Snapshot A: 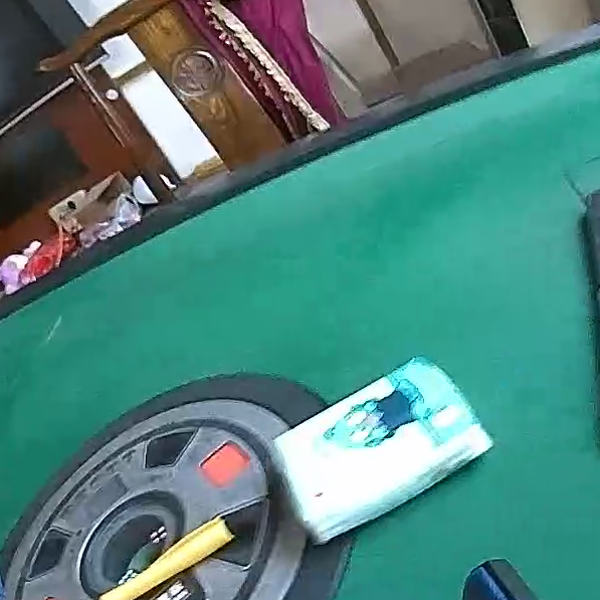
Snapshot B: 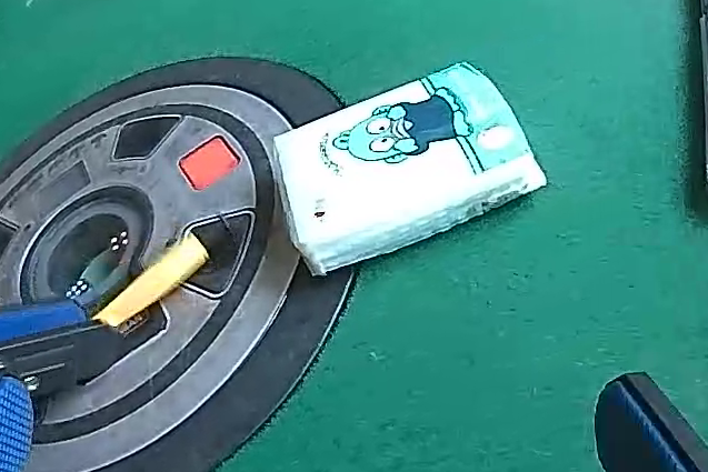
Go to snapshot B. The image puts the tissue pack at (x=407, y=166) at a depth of 20.5 cm.
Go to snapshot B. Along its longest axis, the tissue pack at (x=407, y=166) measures 7.7 cm.
